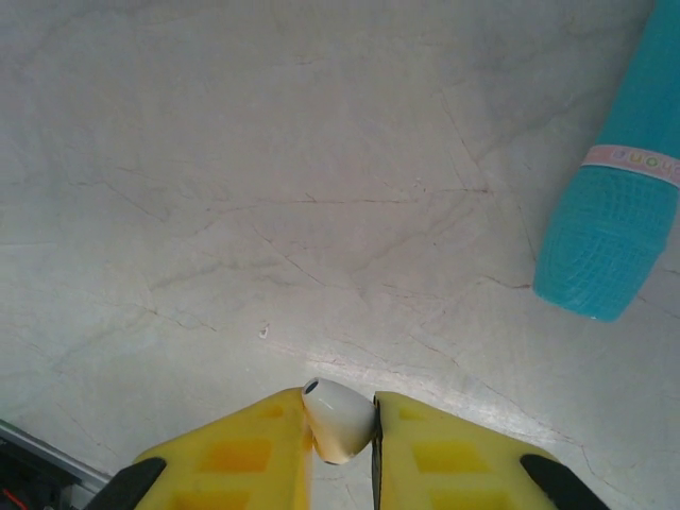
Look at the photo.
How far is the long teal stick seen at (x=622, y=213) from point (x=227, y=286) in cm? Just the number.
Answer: 22
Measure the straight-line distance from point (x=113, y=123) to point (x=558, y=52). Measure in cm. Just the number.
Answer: 28
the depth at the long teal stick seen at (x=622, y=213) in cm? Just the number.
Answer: 16
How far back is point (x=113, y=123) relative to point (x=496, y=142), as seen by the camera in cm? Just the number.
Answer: 8
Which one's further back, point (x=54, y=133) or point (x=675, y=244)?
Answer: point (x=54, y=133)
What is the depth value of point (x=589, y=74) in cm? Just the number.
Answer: 20
